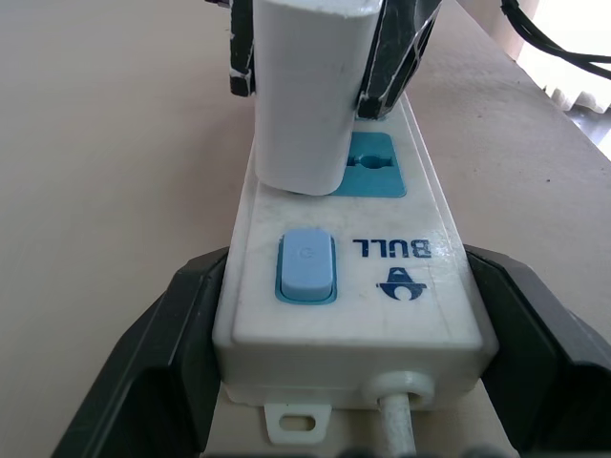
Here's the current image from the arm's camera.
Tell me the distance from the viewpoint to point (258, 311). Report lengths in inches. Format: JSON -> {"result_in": 3.1}
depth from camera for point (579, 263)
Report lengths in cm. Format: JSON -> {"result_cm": 13.3}
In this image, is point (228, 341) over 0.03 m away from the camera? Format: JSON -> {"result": true}
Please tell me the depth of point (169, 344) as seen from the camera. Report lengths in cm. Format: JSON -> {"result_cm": 6.2}
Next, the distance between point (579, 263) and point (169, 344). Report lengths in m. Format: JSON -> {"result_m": 0.140}
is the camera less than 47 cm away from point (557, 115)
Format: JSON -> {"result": true}
